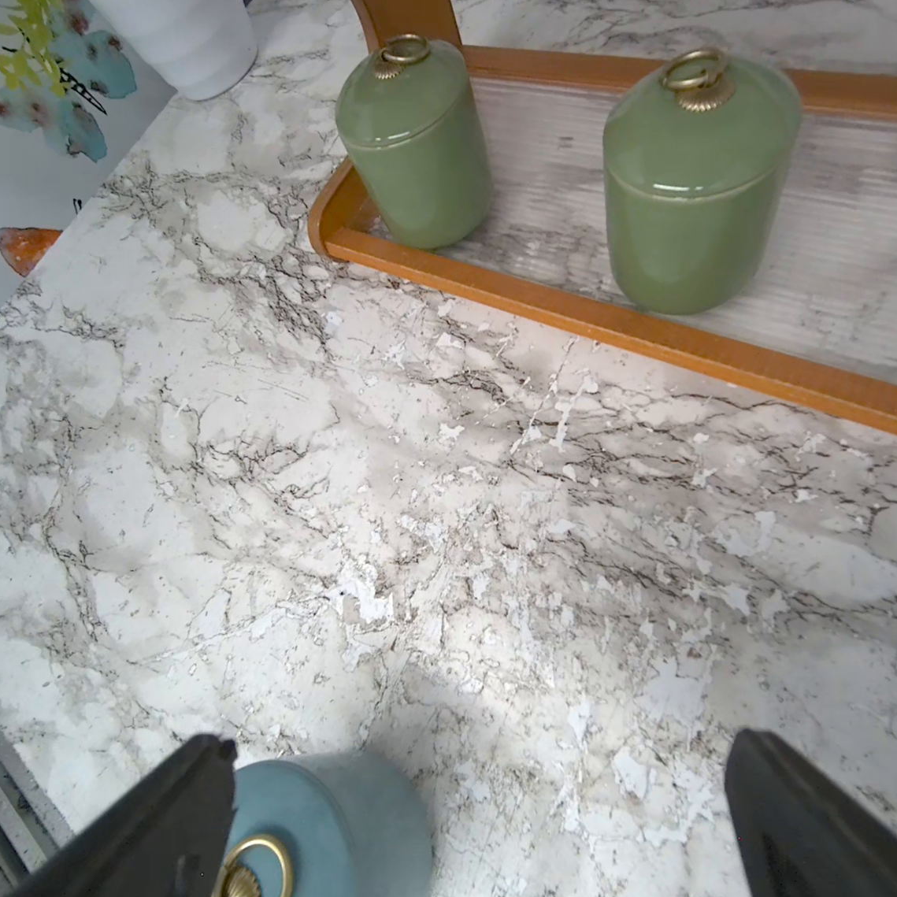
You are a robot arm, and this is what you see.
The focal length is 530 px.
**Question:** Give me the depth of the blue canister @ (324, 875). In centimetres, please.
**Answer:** The camera is 16.0cm from the blue canister @ (324, 875).

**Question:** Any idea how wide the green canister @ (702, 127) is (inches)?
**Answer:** It measures about 2.8in.

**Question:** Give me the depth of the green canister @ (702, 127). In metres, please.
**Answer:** About 0.200m.

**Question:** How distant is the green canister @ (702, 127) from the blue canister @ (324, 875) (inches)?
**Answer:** About 10.7in.

